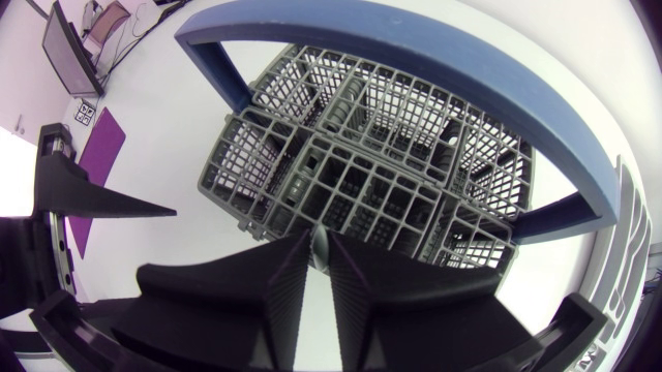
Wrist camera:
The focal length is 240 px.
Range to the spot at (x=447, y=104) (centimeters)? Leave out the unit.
14.0

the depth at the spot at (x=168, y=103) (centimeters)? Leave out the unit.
35.9

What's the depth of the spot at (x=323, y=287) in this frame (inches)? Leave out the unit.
9.2

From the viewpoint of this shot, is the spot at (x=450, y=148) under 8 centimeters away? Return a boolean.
false

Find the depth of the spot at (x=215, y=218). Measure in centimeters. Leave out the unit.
27.8

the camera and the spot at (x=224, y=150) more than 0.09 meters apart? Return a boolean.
true

